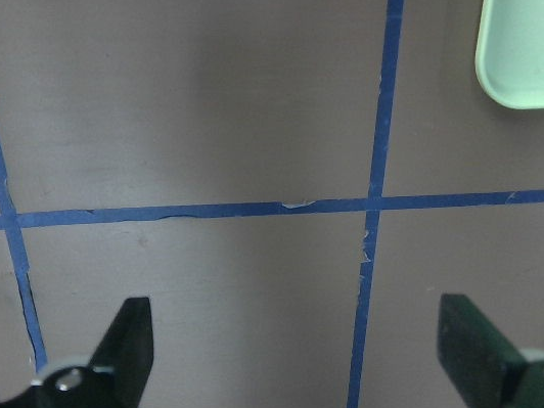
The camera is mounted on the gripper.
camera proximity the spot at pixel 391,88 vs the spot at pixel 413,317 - the spot at pixel 391,88
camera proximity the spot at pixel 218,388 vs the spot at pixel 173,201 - the spot at pixel 173,201
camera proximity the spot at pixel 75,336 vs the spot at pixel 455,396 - the spot at pixel 75,336
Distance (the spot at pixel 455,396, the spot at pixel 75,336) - 12.4 inches
